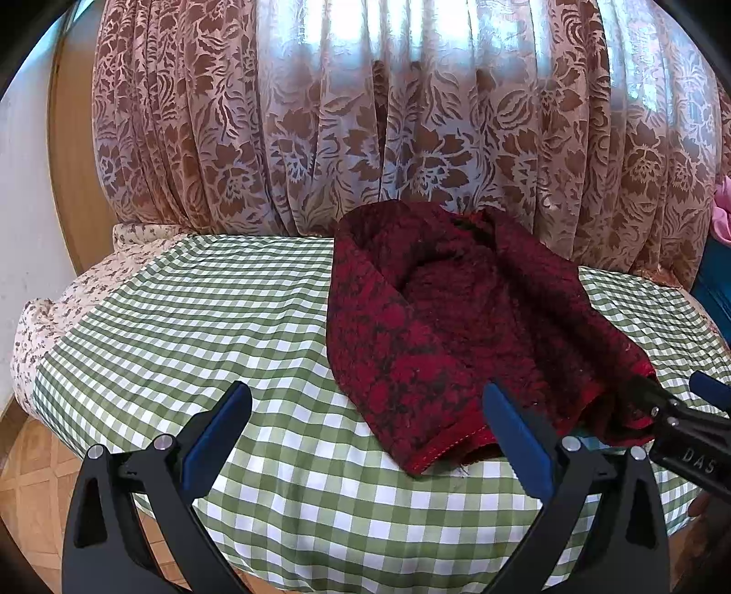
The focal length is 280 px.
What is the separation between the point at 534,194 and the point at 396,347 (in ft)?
1.640

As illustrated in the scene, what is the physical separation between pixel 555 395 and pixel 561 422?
3.3 cm

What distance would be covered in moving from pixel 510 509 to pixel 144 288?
681mm

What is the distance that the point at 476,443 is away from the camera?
17.2 centimetres

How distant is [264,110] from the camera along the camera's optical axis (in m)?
0.430

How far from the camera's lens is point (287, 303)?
0.393 meters

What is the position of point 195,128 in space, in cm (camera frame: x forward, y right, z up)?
(44.7, -37.6, 39.4)

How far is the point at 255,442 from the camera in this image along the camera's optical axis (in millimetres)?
209

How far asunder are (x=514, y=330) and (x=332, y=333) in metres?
0.223

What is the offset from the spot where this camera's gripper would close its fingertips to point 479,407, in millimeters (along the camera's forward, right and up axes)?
(17, 68, -25)

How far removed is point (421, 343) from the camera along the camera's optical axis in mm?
177

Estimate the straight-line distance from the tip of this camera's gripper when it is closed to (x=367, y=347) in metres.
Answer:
0.081

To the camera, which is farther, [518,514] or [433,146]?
[433,146]

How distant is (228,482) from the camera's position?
179 millimetres

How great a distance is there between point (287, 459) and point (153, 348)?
0.272m

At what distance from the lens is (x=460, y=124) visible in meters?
0.427

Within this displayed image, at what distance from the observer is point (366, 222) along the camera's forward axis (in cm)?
37.2

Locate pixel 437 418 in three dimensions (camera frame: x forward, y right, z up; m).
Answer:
(0.157, 0.044, -0.069)

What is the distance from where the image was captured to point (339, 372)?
0.796 feet

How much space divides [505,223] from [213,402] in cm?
52.2

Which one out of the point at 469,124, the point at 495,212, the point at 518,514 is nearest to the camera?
the point at 518,514

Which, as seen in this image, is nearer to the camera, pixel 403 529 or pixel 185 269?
pixel 403 529

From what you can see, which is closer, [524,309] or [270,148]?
[524,309]

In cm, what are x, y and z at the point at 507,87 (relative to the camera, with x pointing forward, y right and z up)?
(35.3, 26.6, 40.6)

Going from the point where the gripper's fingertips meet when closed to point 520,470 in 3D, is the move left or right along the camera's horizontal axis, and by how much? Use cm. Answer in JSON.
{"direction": "right", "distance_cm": 5.0}

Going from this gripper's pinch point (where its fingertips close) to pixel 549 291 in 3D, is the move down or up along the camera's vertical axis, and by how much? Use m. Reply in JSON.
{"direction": "up", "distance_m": 0.052}

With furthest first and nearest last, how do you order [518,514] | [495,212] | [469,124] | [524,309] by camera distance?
[495,212], [469,124], [524,309], [518,514]
